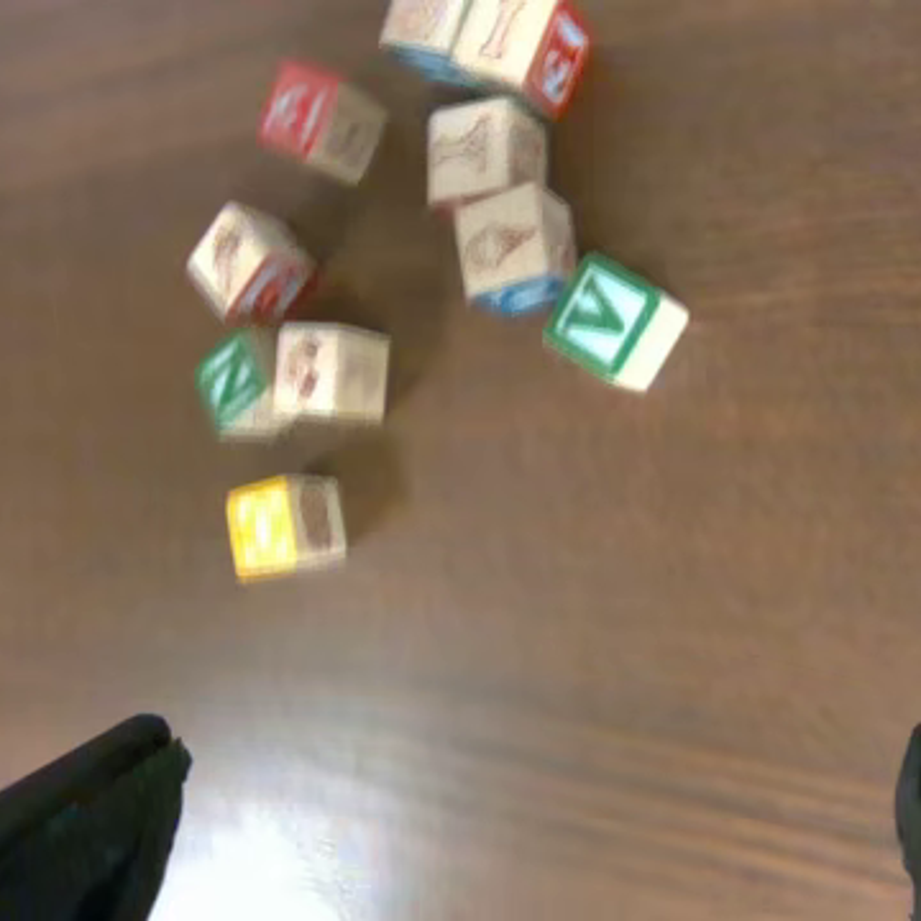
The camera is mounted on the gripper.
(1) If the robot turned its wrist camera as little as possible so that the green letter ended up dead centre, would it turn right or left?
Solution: right
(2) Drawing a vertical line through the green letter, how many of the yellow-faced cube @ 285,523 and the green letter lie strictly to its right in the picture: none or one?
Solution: none
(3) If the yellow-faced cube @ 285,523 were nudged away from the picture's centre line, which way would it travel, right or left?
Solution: left
